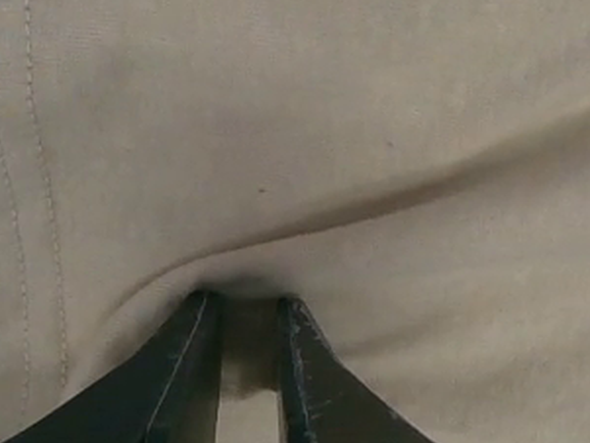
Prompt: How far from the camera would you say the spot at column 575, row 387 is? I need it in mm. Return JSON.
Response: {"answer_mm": 149}

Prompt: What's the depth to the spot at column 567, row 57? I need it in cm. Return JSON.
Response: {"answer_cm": 12}

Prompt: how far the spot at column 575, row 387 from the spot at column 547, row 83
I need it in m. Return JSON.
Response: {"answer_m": 0.06}

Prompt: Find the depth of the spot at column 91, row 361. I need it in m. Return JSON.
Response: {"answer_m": 0.15}

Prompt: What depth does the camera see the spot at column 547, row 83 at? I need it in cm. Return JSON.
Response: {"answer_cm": 13}

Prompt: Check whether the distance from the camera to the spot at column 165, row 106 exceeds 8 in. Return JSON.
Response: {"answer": false}

